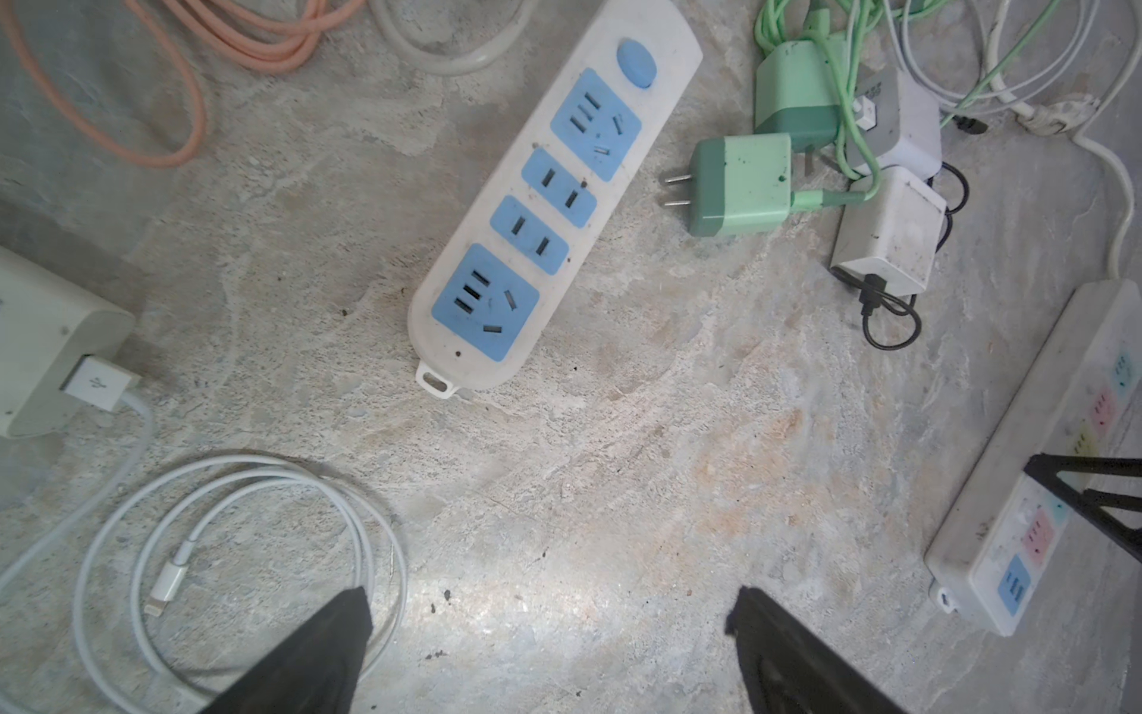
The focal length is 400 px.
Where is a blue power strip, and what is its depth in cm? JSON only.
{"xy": [543, 204], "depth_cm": 16.6}
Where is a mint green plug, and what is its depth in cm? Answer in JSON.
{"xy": [741, 185], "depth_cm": 19.8}
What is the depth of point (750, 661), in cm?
8.6
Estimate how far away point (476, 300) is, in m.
0.16
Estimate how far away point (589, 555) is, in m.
0.21
